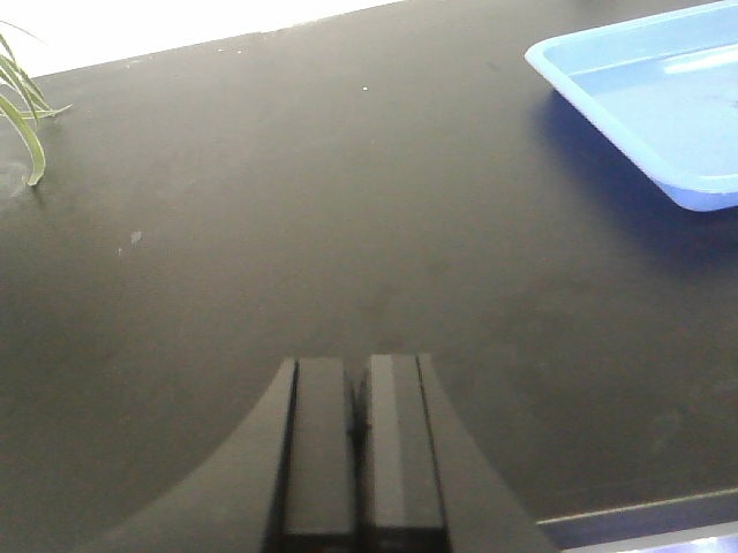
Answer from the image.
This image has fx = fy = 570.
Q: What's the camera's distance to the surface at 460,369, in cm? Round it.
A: Roughly 27 centimetres
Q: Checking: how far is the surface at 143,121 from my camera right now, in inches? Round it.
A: Roughly 23 inches
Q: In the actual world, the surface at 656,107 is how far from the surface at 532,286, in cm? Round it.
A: Roughly 22 centimetres
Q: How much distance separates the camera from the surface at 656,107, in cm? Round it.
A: Roughly 43 centimetres
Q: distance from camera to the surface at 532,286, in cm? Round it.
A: Roughly 30 centimetres
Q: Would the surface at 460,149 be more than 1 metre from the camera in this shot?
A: No
